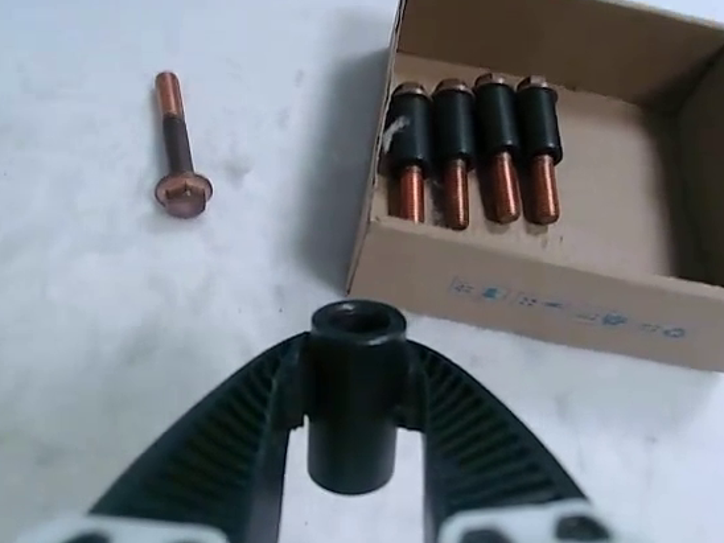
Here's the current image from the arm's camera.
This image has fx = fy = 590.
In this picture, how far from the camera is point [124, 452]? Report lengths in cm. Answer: 18.5 cm
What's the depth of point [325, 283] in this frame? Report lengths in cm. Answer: 22.4 cm
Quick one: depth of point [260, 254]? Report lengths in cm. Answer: 22.6 cm
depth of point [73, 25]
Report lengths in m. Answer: 0.275 m
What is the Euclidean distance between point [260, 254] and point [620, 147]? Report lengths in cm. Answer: 17.6 cm
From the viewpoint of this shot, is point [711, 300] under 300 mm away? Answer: yes
